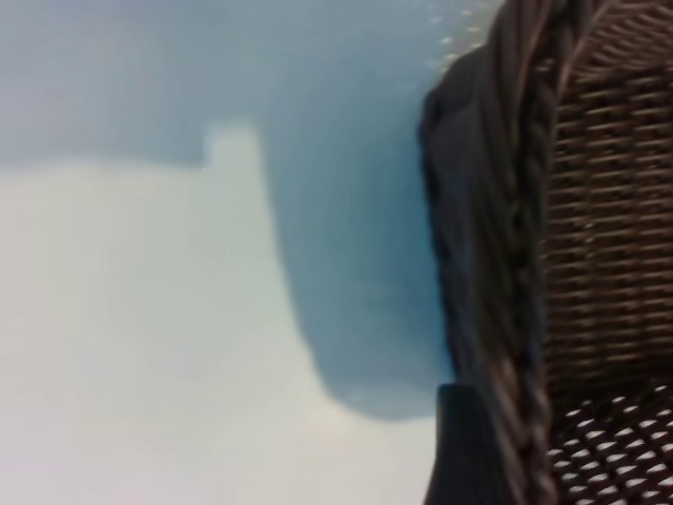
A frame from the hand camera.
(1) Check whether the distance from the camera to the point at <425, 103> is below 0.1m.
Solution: Nope.
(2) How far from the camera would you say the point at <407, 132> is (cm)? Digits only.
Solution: 21.6
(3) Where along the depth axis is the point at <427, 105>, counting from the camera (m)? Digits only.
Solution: 0.214
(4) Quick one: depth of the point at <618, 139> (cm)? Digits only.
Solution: 23.3
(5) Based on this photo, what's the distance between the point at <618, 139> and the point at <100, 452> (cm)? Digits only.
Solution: 24.6
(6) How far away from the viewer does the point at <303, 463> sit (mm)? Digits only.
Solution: 240
